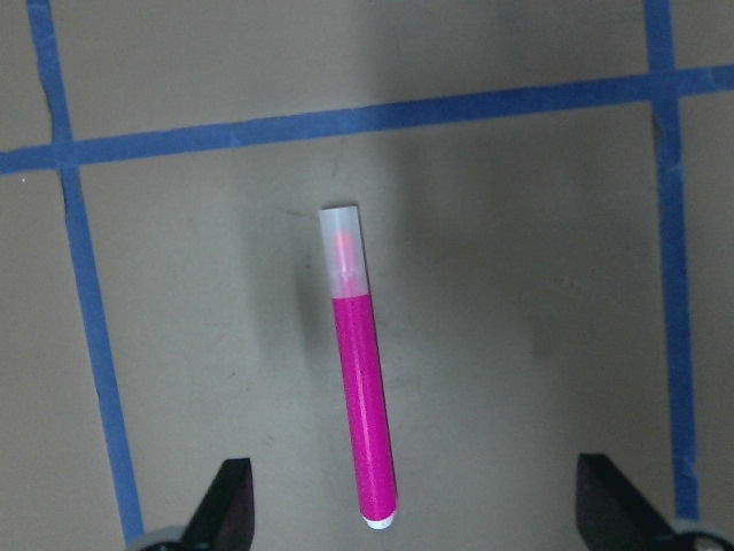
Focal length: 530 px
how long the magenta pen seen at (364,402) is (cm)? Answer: 13.2 cm.
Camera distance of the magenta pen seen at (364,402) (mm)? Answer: Approximately 206 mm.
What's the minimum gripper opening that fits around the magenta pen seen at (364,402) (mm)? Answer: Around 16 mm across.
